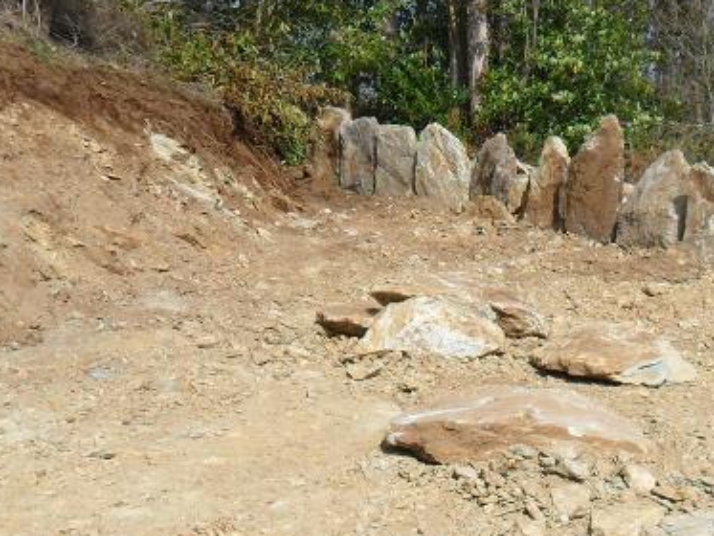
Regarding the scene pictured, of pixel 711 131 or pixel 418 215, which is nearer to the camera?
pixel 418 215

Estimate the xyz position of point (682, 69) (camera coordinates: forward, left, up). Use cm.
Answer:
(1459, -489, 298)

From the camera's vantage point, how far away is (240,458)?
3.56m

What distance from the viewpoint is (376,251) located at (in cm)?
677

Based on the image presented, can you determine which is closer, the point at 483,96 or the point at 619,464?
the point at 619,464

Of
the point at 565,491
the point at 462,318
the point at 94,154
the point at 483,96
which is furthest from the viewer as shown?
the point at 483,96

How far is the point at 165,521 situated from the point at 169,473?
1.19 ft

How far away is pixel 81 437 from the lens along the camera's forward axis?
148 inches

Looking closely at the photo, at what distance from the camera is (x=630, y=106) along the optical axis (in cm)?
1056

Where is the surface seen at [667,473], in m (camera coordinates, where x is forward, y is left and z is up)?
(3.34, -1.07, -0.71)

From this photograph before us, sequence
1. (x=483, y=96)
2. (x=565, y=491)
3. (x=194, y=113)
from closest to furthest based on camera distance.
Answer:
1. (x=565, y=491)
2. (x=194, y=113)
3. (x=483, y=96)

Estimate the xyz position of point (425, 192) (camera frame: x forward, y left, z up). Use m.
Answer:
(8.03, -0.57, 0.61)

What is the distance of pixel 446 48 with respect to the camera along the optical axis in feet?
41.8

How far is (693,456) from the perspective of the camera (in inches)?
138

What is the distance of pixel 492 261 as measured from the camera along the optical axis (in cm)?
654

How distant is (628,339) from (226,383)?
5.92 ft

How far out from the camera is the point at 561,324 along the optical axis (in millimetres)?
5082

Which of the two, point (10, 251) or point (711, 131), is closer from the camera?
point (10, 251)

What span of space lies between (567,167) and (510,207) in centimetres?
55

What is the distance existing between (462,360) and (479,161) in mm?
3655

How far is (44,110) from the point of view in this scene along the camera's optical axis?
21.9ft

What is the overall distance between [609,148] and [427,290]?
2.48 meters

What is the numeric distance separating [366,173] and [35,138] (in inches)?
112
